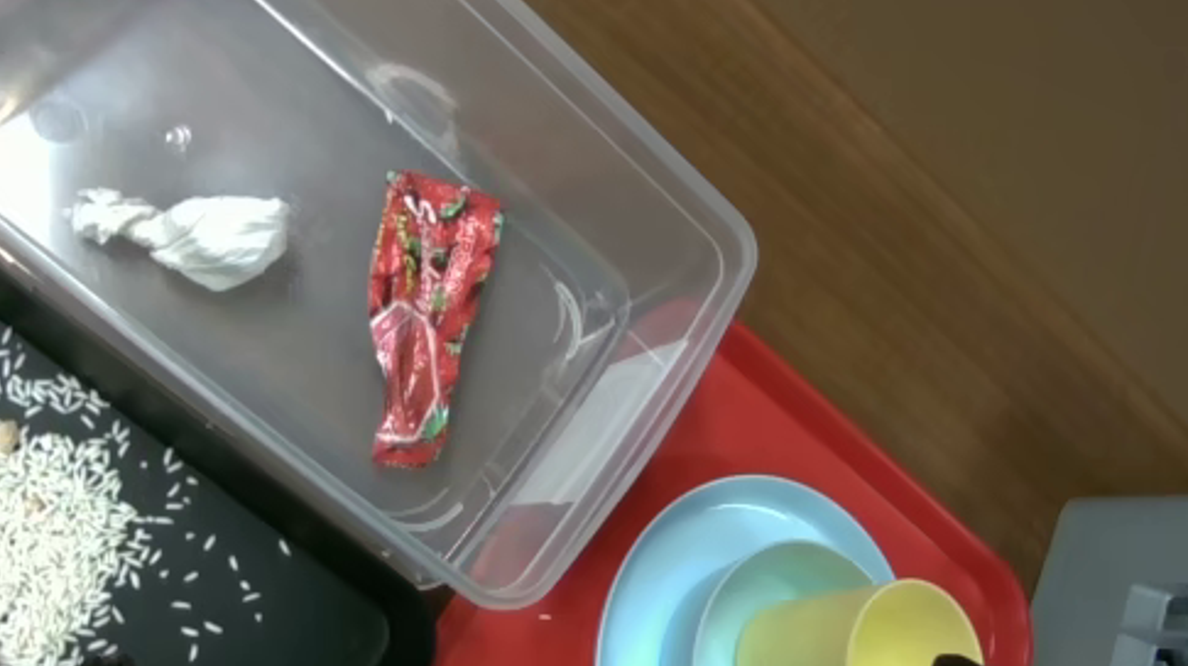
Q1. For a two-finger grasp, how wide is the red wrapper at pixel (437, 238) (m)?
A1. 0.042

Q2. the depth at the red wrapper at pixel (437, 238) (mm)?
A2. 358

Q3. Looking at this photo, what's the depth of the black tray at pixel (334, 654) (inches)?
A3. 12.6

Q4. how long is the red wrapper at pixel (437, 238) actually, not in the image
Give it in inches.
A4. 5.2

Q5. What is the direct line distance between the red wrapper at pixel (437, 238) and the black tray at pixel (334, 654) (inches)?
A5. 7.2

